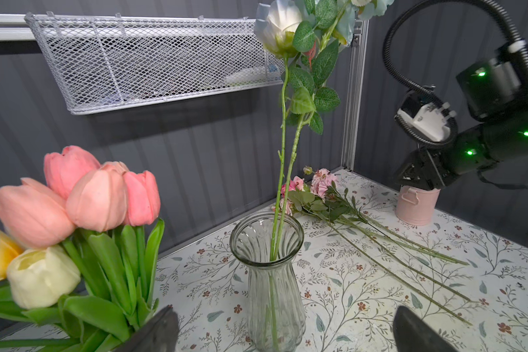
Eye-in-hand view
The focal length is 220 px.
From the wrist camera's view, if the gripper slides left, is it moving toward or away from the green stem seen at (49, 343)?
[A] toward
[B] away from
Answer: A
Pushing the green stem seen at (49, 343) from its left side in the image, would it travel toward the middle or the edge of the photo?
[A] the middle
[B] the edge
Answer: A
